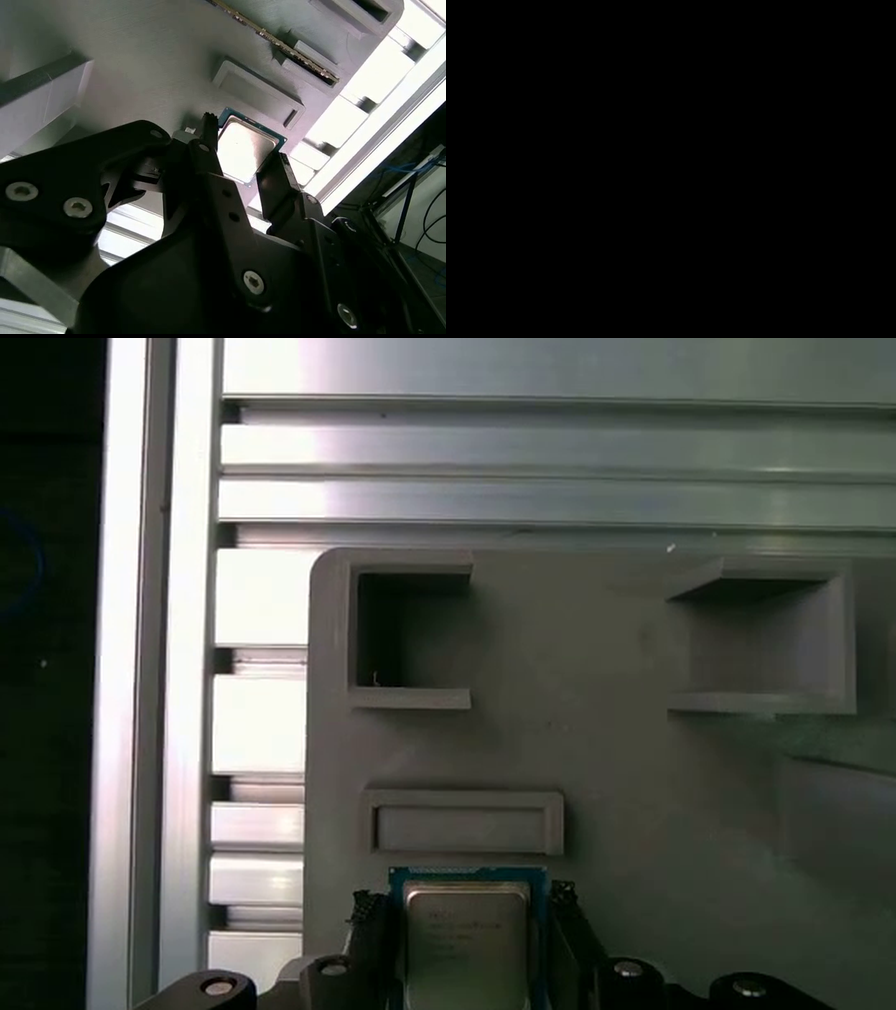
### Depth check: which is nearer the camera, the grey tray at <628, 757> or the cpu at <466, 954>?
the cpu

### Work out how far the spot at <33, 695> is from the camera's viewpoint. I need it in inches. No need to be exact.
42 inches

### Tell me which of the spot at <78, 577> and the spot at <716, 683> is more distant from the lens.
the spot at <78, 577>

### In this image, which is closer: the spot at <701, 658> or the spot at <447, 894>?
the spot at <447, 894>

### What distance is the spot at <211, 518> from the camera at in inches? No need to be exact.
8 inches

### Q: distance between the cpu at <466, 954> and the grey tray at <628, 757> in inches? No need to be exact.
3 inches

